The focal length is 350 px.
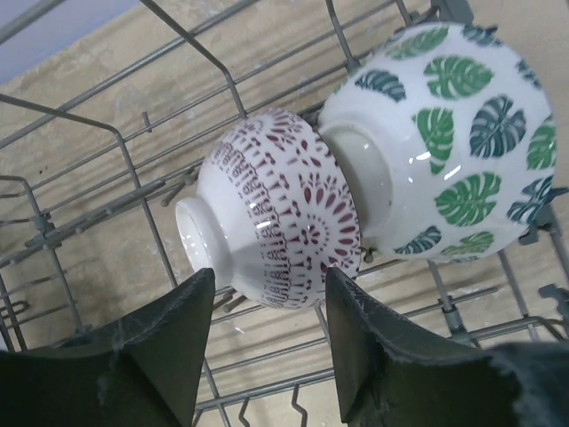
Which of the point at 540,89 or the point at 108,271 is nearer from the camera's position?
the point at 540,89

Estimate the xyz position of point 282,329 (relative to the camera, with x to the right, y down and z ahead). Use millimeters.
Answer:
(-6, 100, 305)

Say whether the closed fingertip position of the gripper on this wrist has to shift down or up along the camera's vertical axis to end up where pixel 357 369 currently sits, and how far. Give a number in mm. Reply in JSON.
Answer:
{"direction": "down", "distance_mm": 18}

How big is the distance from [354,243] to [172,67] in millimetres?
266

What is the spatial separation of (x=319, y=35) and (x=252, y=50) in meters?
0.060

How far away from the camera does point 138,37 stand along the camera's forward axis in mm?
329

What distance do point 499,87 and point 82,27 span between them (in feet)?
1.228

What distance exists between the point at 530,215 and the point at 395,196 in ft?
0.201

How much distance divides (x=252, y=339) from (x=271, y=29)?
27.4cm

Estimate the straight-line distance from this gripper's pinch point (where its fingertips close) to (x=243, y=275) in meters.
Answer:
0.018

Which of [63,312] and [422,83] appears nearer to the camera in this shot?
[422,83]

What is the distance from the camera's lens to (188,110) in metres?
0.320

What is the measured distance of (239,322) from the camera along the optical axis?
1.034 feet

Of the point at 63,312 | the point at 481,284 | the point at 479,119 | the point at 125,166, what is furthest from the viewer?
the point at 63,312

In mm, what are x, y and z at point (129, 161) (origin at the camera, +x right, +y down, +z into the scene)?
(-134, -46, 288)

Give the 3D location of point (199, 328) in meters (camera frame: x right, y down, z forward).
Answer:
(-0.035, 0.044, 0.134)

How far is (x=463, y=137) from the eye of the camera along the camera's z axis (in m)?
0.124

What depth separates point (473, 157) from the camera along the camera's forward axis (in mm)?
125

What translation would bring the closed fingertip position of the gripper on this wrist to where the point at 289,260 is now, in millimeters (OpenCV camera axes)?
(8, -6, 0)

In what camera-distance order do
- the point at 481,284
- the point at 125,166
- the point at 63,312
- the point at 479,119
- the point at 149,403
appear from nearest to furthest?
the point at 149,403, the point at 479,119, the point at 481,284, the point at 125,166, the point at 63,312

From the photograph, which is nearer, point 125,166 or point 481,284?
point 481,284

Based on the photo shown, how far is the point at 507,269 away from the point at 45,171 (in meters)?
0.432

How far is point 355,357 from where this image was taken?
0.100 m

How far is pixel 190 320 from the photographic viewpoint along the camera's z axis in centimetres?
12.1

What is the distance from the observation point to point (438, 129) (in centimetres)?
12.5

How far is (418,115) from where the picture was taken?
0.127 metres

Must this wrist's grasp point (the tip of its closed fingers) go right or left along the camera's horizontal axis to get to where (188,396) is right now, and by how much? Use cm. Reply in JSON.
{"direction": "left", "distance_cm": 2.7}
